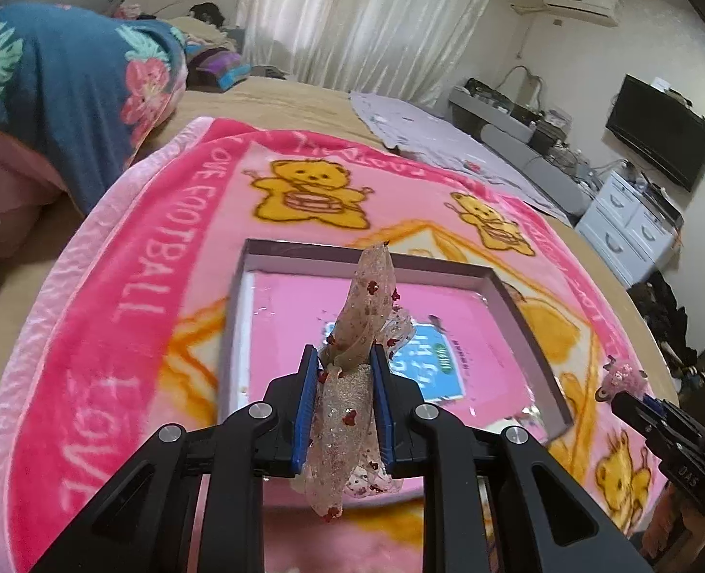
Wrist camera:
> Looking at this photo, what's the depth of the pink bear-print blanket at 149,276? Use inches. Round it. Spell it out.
Ten inches.
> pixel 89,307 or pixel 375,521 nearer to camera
Pixel 375,521.
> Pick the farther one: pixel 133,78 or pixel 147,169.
Pixel 147,169.
